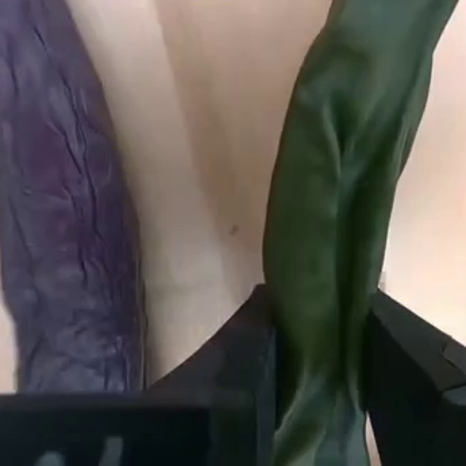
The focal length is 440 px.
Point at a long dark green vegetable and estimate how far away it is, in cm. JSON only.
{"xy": [358, 99], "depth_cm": 8.7}
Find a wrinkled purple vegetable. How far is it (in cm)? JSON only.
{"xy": [70, 281], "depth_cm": 10.7}
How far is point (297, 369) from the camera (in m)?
0.089
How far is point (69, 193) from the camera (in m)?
0.102
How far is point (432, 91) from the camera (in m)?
0.111
